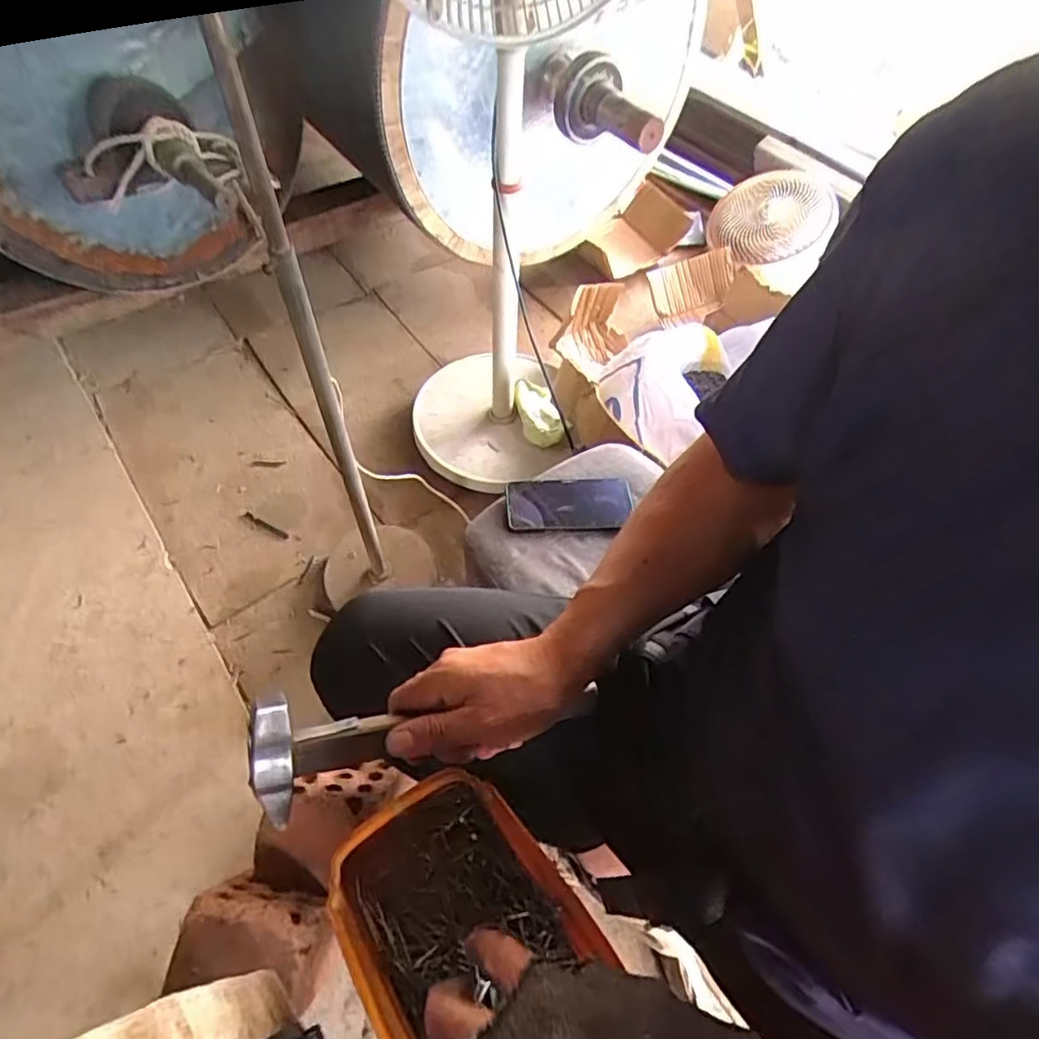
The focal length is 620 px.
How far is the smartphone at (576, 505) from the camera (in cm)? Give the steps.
Edge pixels: (505, 506), (633, 504)
Real size parallel to the image plane ≈ 16.7 cm
Size in pixels = sqrt((633 - 505)^2 + (506 - 504)^2) = 128 px
Distance from the camera = focal length * real size / size in pixels = 620 * 16.7 / 128 = 80.9 cm
